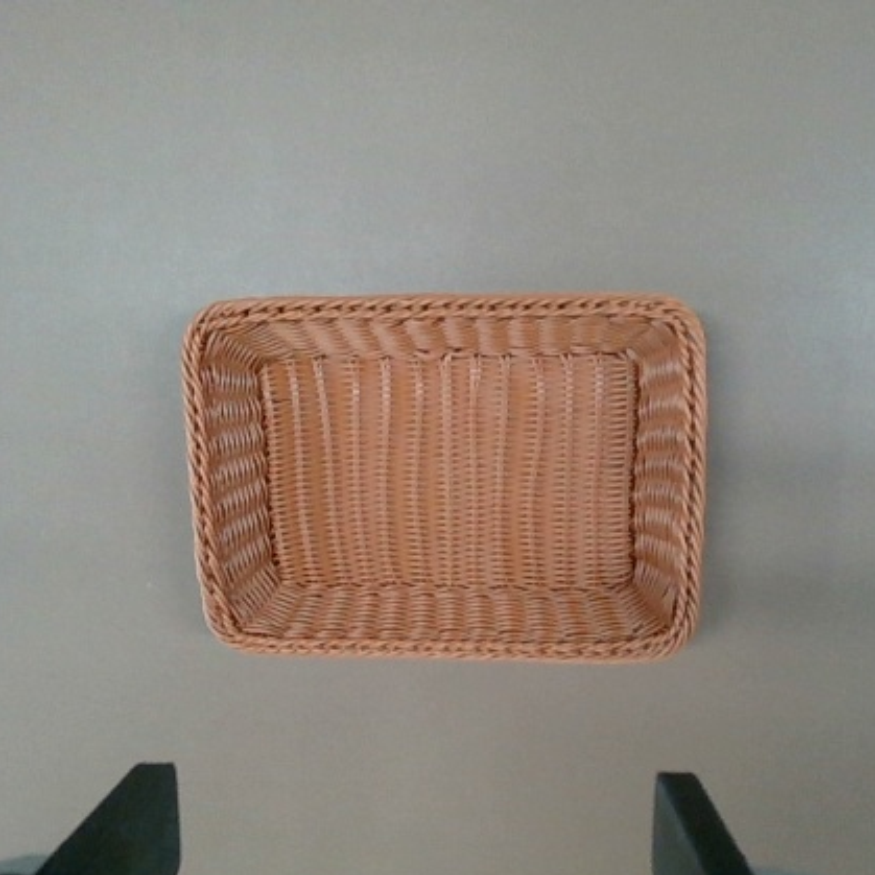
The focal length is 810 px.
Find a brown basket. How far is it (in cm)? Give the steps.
Pixel: (435, 475)
Endpoints: (191, 477), (702, 477)
Size in pixels = 702 - 191 = 511 px
Actual size ≈ 34.4 cm
Depth = focal length × actual size / size in pixels = 810 × 34.4 / 511 = 54.5 cm
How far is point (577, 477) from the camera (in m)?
0.59
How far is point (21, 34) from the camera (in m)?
0.56
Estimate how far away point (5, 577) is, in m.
0.64
